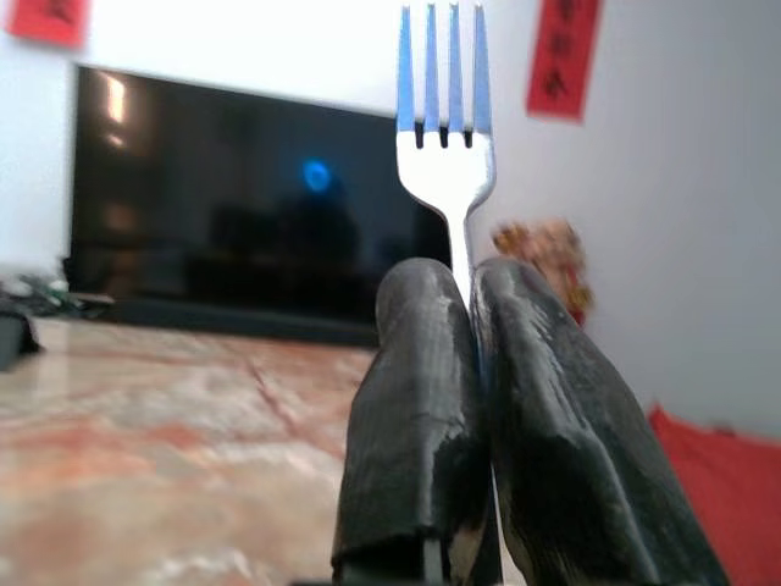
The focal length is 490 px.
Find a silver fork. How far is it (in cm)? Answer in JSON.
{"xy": [452, 180], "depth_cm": 11.5}
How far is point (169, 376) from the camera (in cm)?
64.7
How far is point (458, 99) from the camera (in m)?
0.12
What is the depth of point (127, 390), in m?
0.59
